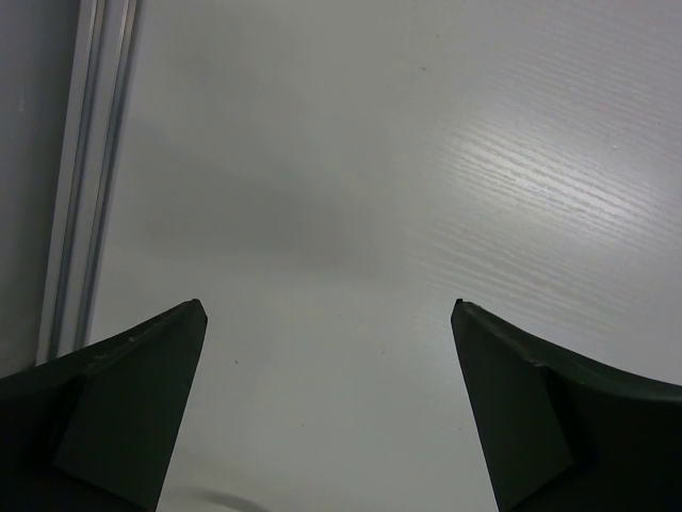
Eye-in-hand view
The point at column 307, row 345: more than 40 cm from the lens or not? No
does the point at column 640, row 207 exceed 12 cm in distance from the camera Yes
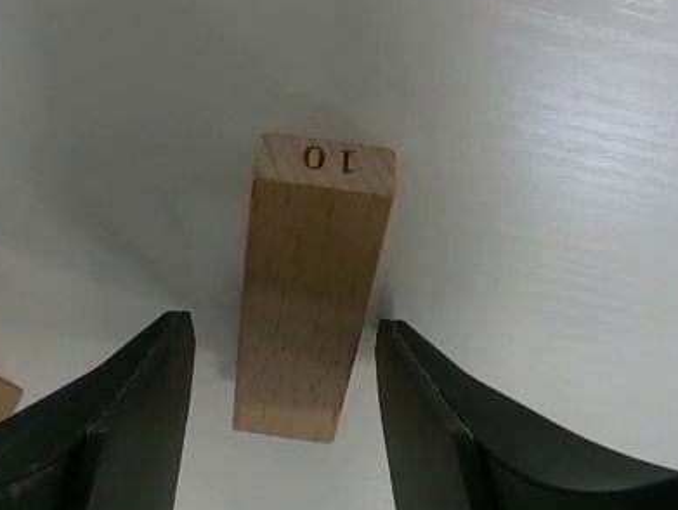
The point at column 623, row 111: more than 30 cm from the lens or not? No
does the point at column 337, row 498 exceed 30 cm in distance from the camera No
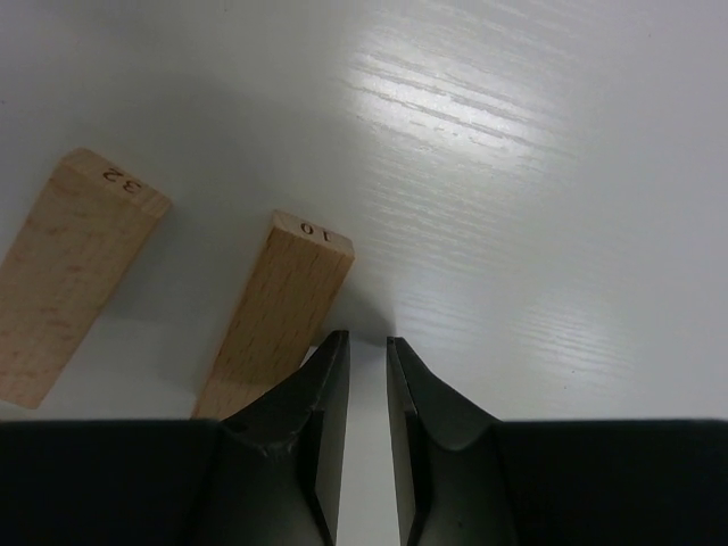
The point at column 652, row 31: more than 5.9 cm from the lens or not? Yes
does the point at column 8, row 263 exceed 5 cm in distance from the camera Yes
